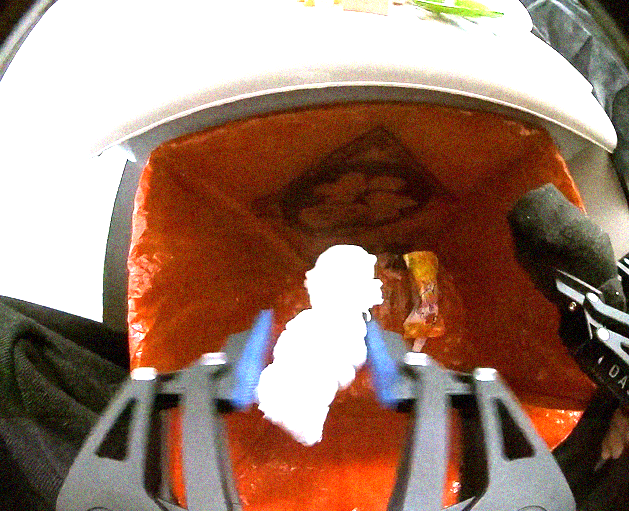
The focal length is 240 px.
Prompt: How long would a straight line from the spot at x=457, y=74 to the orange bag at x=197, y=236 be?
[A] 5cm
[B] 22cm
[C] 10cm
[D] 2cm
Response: B

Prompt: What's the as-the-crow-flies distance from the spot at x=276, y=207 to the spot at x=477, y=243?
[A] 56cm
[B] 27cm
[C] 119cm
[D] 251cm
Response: B

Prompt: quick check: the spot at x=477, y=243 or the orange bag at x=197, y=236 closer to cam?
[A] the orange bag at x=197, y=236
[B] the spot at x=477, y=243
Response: A

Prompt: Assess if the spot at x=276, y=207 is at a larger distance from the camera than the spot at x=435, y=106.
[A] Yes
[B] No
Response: A

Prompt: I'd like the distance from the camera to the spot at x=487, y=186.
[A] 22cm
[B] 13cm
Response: A

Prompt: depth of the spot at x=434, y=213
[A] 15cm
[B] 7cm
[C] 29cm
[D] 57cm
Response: C

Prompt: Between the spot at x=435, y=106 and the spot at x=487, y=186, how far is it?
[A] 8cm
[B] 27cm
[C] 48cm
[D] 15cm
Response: D

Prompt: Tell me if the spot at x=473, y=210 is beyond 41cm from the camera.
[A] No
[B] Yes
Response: A

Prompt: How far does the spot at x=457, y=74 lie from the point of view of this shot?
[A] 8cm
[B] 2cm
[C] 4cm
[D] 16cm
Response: A

